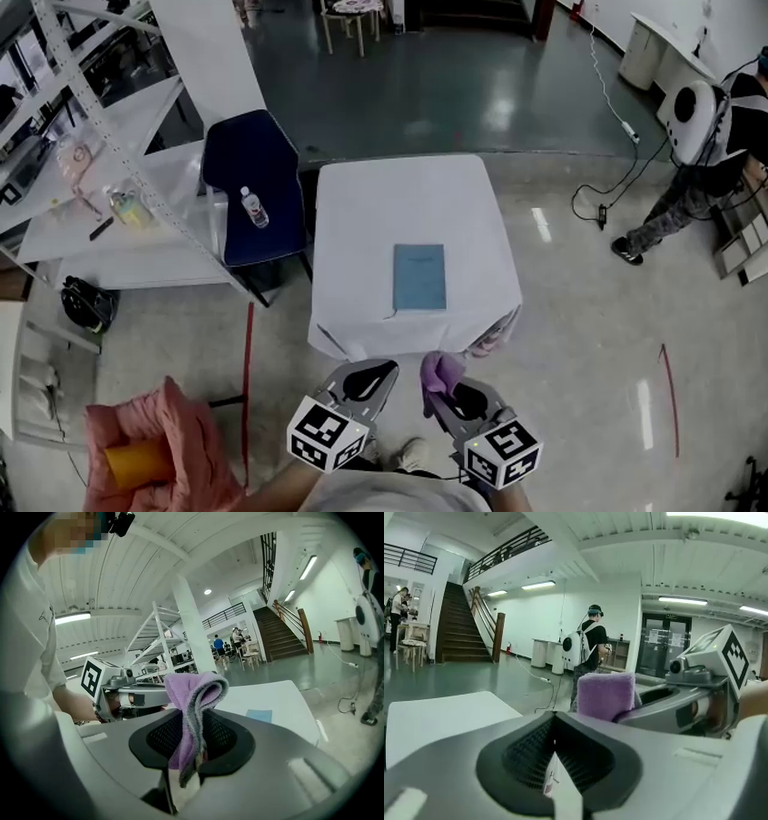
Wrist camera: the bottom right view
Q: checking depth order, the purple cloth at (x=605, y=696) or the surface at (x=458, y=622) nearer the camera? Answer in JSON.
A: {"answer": "purple cloth at (x=605, y=696)"}
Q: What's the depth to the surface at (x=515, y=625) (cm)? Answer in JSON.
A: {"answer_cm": 411.8}
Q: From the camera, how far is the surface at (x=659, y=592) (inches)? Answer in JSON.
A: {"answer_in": 117.7}
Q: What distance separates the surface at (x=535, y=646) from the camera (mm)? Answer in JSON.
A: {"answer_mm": 3393}
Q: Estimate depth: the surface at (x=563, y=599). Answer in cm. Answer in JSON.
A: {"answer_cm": 332.6}
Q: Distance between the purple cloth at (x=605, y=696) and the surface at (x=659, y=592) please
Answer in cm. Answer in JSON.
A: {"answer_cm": 400.4}
